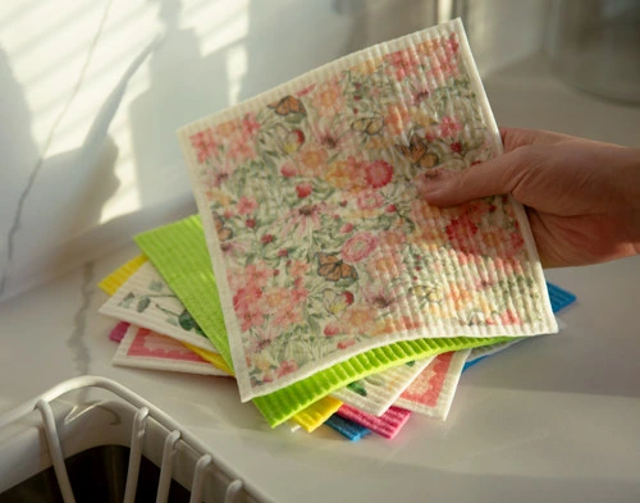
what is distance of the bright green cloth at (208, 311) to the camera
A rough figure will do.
0.90 metres
